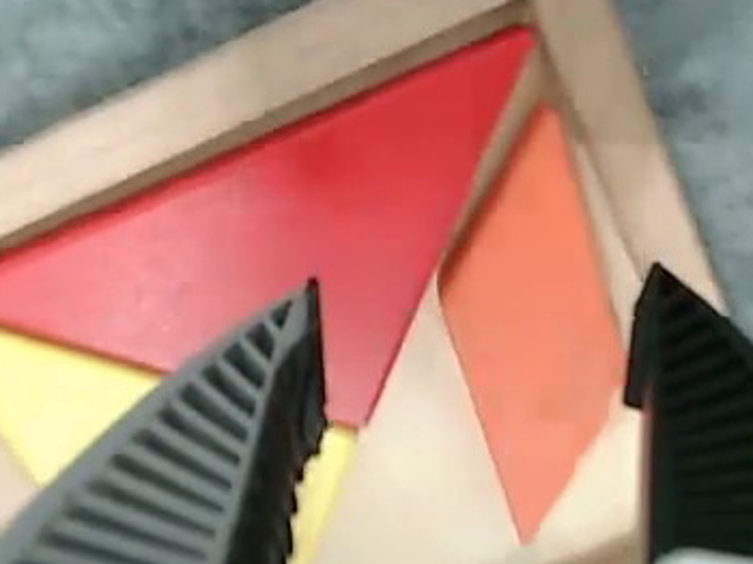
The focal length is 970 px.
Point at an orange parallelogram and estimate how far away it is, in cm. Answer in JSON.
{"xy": [528, 317], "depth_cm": 15.2}
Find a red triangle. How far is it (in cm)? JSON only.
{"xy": [289, 227], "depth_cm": 14.3}
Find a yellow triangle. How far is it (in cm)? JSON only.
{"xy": [61, 390], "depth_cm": 15.0}
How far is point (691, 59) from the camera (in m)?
0.15
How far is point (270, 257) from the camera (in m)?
0.14
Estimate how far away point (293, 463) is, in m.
0.11
